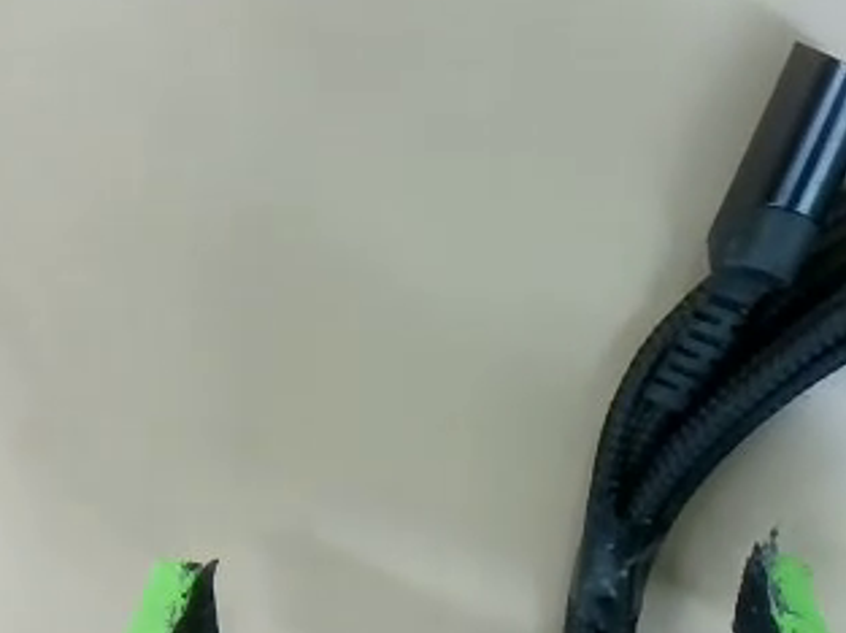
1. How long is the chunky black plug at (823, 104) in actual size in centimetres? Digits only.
3
